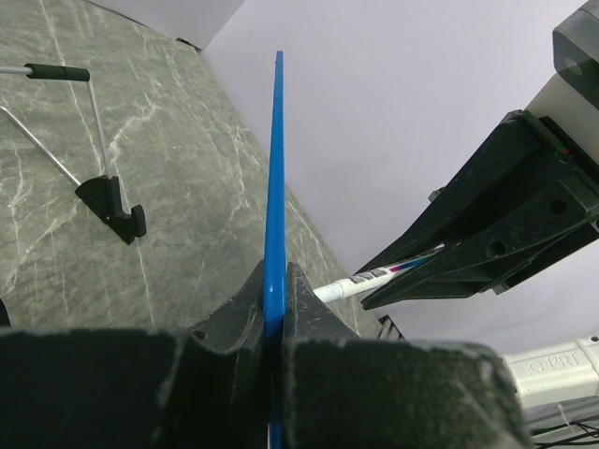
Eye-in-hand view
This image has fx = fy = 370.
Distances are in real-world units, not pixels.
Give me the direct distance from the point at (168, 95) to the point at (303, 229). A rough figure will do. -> roughly 33 cm
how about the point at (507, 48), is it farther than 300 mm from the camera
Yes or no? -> yes
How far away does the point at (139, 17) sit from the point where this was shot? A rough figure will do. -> About 68 cm.
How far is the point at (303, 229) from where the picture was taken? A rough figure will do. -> Around 70 cm.
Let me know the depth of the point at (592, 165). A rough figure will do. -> The depth is 17 cm.
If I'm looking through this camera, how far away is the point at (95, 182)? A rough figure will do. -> It's about 36 cm away.
